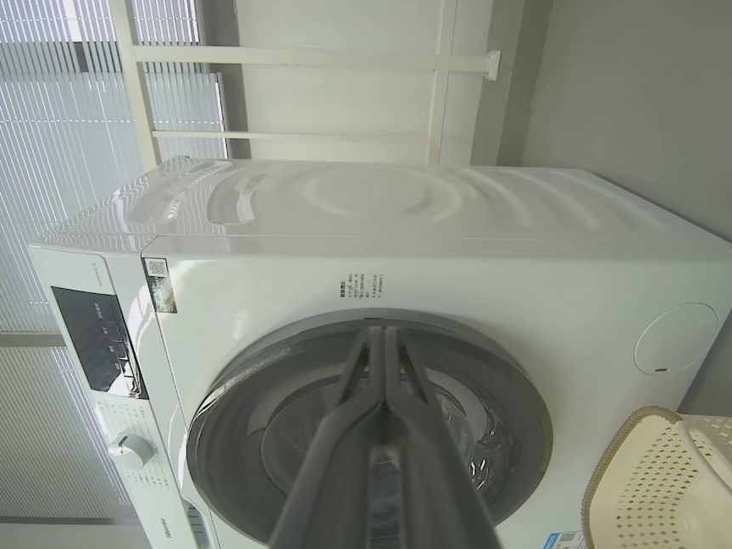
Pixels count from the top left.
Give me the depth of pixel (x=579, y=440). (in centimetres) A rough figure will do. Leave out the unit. 56
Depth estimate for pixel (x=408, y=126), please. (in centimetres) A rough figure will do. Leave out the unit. 113
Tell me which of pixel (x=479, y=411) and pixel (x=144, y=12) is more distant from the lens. pixel (x=144, y=12)
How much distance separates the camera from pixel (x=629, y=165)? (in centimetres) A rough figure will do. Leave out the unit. 67
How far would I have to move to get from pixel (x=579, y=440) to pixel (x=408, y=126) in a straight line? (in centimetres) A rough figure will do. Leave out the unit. 87
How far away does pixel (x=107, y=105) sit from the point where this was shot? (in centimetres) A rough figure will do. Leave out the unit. 114
